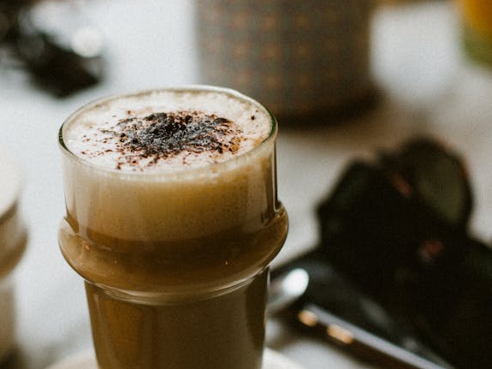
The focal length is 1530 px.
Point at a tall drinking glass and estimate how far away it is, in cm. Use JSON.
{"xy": [174, 274], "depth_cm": 47.6}
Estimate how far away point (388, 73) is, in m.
0.836
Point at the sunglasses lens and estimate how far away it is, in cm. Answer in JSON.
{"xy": [435, 179], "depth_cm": 60.2}
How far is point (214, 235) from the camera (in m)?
0.477
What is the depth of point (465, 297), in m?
0.568
